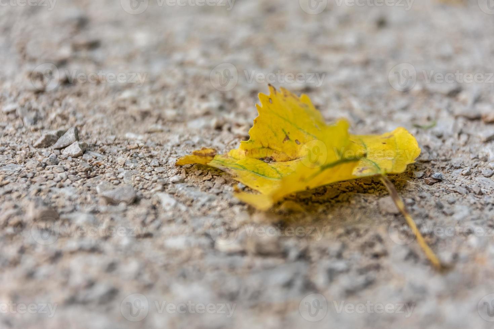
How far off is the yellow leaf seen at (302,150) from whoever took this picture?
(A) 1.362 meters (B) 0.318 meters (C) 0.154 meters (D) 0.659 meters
(C)
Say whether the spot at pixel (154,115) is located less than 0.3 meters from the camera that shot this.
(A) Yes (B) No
(A)
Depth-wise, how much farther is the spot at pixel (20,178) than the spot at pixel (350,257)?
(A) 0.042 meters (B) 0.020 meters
(B)
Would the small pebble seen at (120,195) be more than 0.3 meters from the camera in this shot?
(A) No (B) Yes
(A)
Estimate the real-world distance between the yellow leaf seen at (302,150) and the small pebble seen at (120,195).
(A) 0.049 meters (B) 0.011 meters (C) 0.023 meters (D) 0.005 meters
(A)
